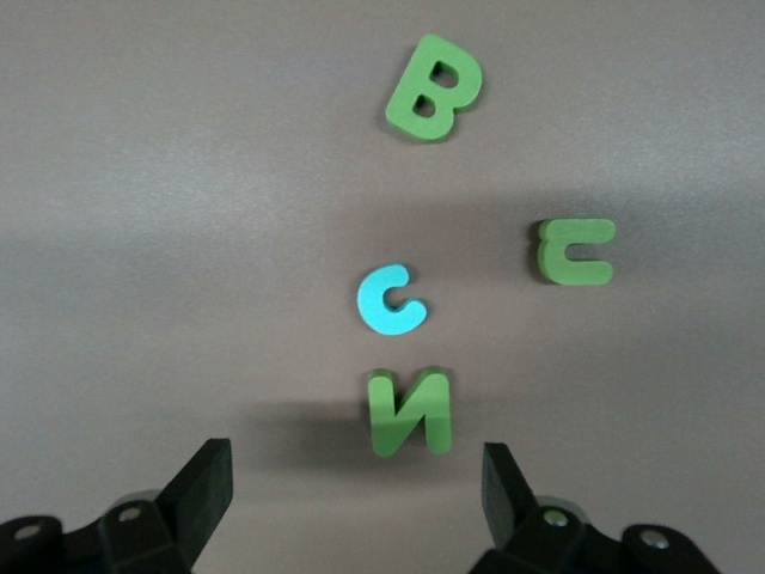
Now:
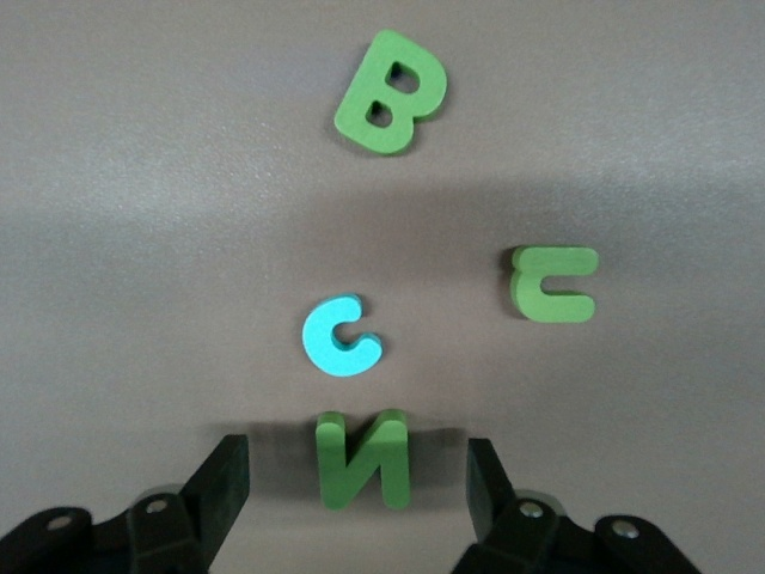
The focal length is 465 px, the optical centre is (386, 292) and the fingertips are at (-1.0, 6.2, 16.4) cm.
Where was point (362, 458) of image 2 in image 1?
[409, 408]
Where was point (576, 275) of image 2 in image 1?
[596, 243]
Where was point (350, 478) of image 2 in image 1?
[398, 426]
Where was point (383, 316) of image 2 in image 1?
[426, 282]
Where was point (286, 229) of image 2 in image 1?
[341, 207]
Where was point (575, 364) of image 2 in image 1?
[596, 323]
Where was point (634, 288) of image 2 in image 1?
[647, 256]
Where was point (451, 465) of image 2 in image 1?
[487, 417]
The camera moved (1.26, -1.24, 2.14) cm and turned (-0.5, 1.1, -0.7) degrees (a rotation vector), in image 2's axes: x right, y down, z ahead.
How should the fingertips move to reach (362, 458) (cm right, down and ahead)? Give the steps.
In image 1: (409, 408)
Lens distortion: small
With the camera's turn undone = (409, 408) rotated by (0.5, -1.1, 0.7) degrees = (399, 404)
Disparity in y = 404 − 458 = -54 px
Pixels from centre = 404 − 292 = 112 px
Depth = (focal length × move down − pixels from centre × move ahead) ÷ disparity = (465 × (-1.24) − 112 × 2.14) ÷ (-54) = (-576.6 − 239.68) ÷ (-54) = -816.28 ÷ (-54) = 15.1 cm
Right of the camera = (x − centre x) × depth ÷ focal length = (362 − 386) × 15.1 ÷ 465 = -0.8 cm
Down from the camera = (y − centre y) × depth ÷ focal length = (458 − 292) × 15.1 ÷ 465 = 5.4 cm
From the fingertips = (right, down, depth) − fingertips = (-0.8, 5.4, 15.1) − (-1.0, 6.2, 16.4) = (0.2, -0.8, -1.3) cm
Between the fingers? yes
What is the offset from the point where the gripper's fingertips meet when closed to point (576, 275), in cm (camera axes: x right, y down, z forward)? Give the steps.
In image 1: (596, 243)
Lens distortion: small
With the camera's turn undone = (596, 243) rotated by (0.5, -1.1, 0.7) degrees = (586, 242)
Disparity in y = 242 − 275 = -33 px
Pixels from centre = 242 − 292 = -50 px
Depth = (focal length × move down − pixels from centre × move ahead) ÷ disparity = (465 × (-1.24) − (-50) × 2.14) ÷ (-33) = (-576.6 − (-107)) ÷ (-33) = -469.6 ÷ (-33) = 14.2 cm
Right of the camera = (x − centre x) × depth ÷ focal length = (576 − 386) × 14.2 ÷ 465 = 5.8 cm
Down from the camera = (y − centre y) × depth ÷ focal length = (275 − 292) × 14.2 ÷ 465 = -0.5 cm
From the fingertips = (right, down, depth) − fingertips = (5.8, -0.5, 14.2) − (-1.0, 6.2, 16.4) = (6.8, -6.7, -2.2) cm
Between the fingers? no
